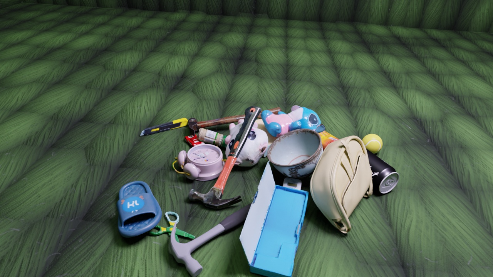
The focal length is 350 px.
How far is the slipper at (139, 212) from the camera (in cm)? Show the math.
Edges: (137, 181), (137, 236)
True size parallel to the image plane ~ 13.6 cm
Apparent size = 236 - 181 = 55 px
Distance = focal length * true size / apparent size = 350 * 13.6 / 55 = 86.5 cm
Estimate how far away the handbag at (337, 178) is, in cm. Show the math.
Edges: (345, 137), (344, 233)
True size parallel to the image plane ~ 24.8 cm
Apparent size = sqrt((345 - 344)**2 + (233 - 137)**2) = 96 px
Distance = focal length * true size / apparent size = 350 * 24.8 / 96 = 90.4 cm
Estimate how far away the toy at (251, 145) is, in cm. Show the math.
Edges: (243, 119), (243, 166)
True size parallel to the image plane ~ 14.4 cm
Apparent size = 166 - 119 = 47 px
Distance = focal length * true size / apparent size = 350 * 14.4 / 47 = 107.2 cm
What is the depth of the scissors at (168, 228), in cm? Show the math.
Edges: (151, 230), (193, 238)
True size parallel to the image plane ~ 10.3 cm
Apparent size = sqrt((193 - 151)**2 + (238 - 230)**2) = 43 px
Distance = focal length * true size / apparent size = 350 * 10.3 / 43 = 83.8 cm
